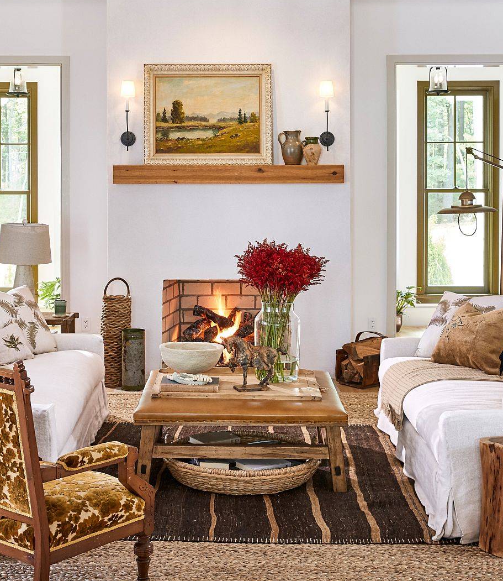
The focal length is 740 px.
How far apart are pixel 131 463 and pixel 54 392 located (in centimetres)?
124

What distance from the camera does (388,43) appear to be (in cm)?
601

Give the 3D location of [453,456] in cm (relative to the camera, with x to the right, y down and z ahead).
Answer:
(80, 65, 298)

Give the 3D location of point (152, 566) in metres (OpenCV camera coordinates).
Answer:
(-0.36, 1.01, 2.75)

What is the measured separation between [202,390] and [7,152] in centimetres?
495

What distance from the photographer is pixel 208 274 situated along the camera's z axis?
5.94m

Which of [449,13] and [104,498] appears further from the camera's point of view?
[449,13]

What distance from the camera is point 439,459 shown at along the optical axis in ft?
9.96

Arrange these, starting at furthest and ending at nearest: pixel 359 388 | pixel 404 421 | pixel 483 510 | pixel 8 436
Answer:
pixel 359 388
pixel 404 421
pixel 483 510
pixel 8 436

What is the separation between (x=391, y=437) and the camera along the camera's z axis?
435 cm

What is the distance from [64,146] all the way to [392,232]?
2778 mm

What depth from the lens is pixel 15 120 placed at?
749 cm

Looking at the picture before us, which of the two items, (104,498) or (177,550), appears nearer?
(104,498)

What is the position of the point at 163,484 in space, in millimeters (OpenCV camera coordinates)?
(-426, 937, 3610)

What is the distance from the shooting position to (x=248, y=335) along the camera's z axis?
19.3 ft

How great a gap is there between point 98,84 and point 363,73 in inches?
85.4

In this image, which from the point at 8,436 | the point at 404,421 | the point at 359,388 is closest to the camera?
the point at 8,436

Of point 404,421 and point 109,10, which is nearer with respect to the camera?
point 404,421

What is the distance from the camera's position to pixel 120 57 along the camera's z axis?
18.9 feet

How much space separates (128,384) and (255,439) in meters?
2.16

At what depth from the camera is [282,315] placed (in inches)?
148

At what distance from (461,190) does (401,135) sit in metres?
0.88

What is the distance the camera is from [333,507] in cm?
335
